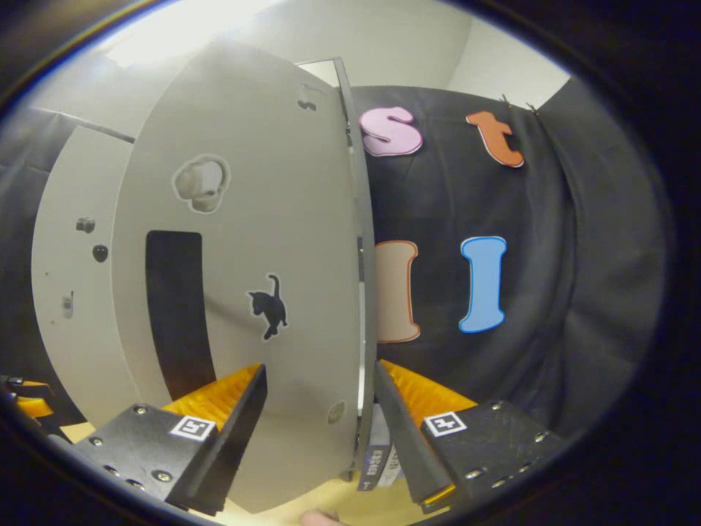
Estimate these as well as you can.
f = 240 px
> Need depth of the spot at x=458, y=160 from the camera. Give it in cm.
63.4
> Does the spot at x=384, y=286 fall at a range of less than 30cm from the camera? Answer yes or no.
no
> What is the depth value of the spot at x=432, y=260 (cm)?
64.7
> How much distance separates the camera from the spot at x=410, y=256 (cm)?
65.4
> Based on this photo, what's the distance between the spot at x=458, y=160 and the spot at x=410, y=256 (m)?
0.398
